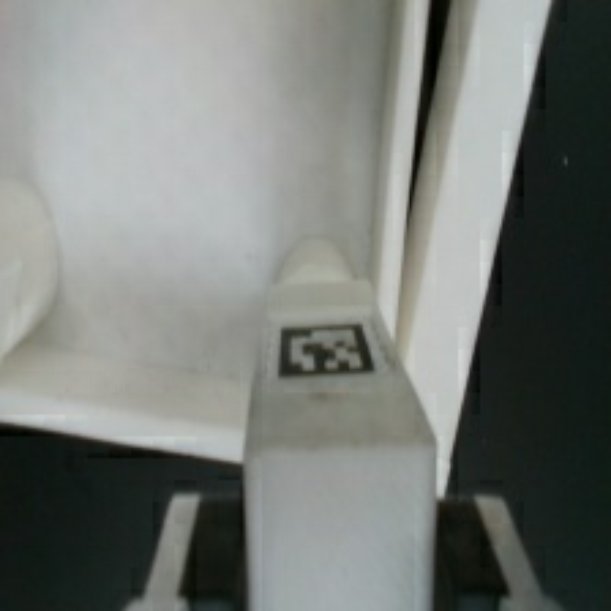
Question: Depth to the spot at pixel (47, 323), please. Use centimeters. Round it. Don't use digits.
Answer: seventeen centimetres

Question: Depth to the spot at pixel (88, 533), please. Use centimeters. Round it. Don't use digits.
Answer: eighteen centimetres

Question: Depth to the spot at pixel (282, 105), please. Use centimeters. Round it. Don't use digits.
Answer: sixteen centimetres

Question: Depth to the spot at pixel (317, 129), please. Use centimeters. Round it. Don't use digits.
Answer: sixteen centimetres

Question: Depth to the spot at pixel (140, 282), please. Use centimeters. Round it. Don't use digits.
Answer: seventeen centimetres

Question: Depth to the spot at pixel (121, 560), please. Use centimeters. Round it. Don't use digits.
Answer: nineteen centimetres

